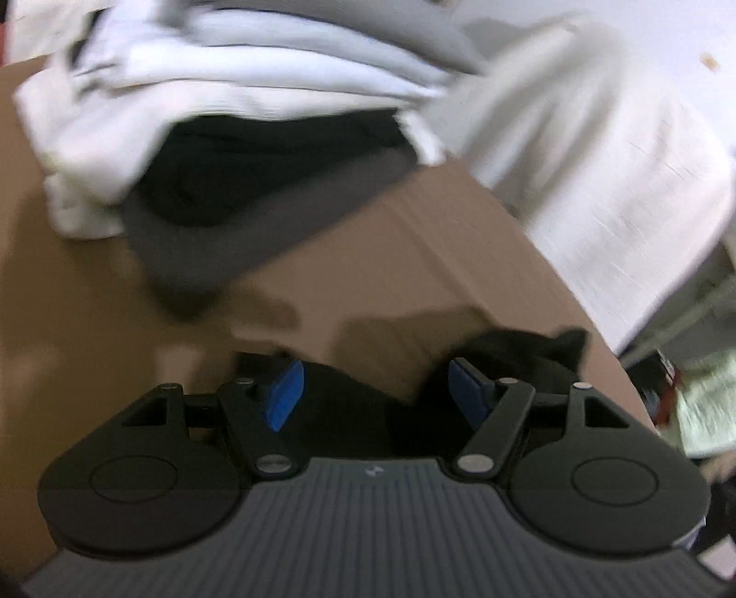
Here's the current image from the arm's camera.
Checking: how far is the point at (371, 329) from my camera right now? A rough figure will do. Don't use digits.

twenty-seven centimetres

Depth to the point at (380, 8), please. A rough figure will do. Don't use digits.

seventeen centimetres

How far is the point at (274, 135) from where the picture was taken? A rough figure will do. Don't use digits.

twenty-one centimetres

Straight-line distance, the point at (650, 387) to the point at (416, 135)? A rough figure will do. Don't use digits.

one hundred five centimetres

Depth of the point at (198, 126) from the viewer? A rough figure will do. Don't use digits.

sixteen centimetres

